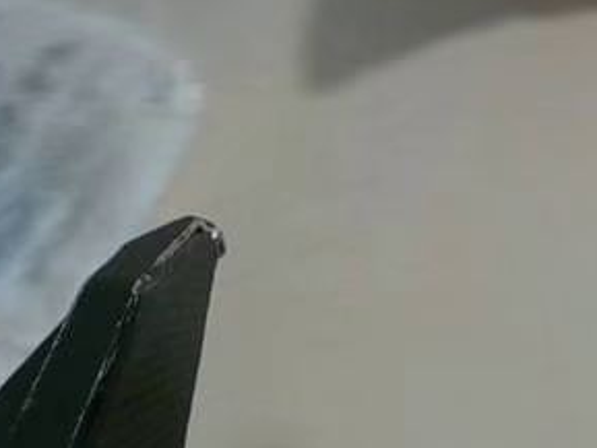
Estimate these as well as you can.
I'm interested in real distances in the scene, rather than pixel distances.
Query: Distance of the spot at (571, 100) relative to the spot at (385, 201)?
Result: ~10.7 cm.
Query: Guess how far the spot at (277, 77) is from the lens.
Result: ~46.4 cm.
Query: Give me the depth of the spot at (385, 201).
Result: ~41.4 cm.
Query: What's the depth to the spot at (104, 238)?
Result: ~43.8 cm.
